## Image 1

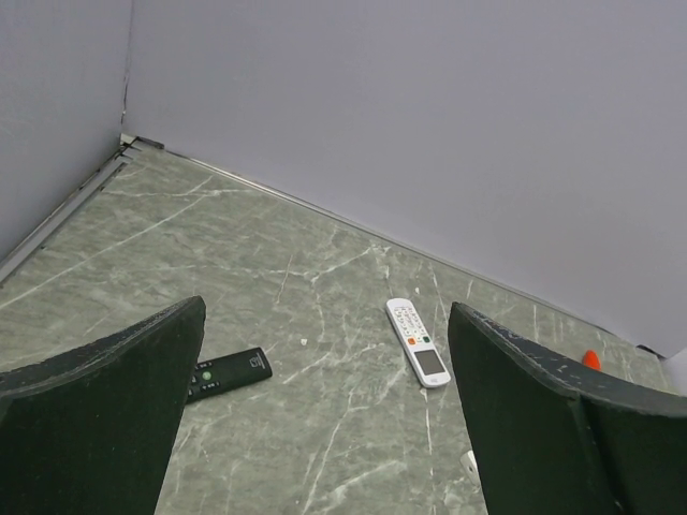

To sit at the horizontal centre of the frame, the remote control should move right.
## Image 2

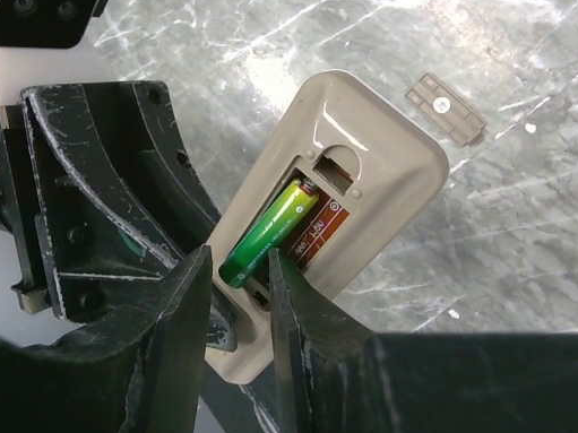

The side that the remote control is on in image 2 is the right.
